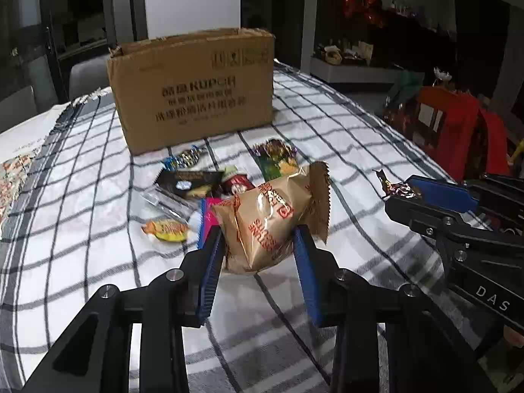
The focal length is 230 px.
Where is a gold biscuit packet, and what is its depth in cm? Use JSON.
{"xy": [257, 221], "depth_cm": 11.0}
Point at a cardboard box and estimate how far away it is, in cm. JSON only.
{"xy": [192, 86], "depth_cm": 28.8}
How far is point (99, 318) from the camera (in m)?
0.05
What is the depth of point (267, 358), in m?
0.13
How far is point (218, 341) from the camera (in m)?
0.14
